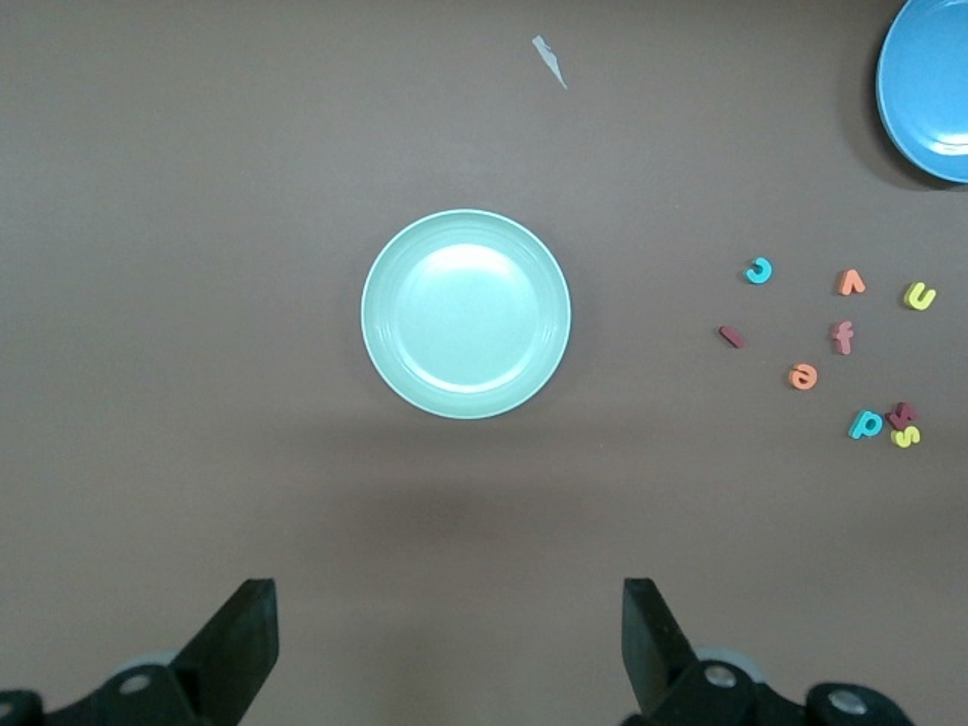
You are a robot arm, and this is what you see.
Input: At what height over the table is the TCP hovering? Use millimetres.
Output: The fingertips are 424 millimetres off the table.
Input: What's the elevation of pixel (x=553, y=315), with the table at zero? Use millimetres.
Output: Measured up from the table, pixel (x=553, y=315) is at 15 millimetres.
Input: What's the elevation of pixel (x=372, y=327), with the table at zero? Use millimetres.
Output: Measured up from the table, pixel (x=372, y=327) is at 19 millimetres.
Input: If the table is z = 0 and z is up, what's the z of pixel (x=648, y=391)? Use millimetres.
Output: Relative to the table, the height of pixel (x=648, y=391) is 0 millimetres.
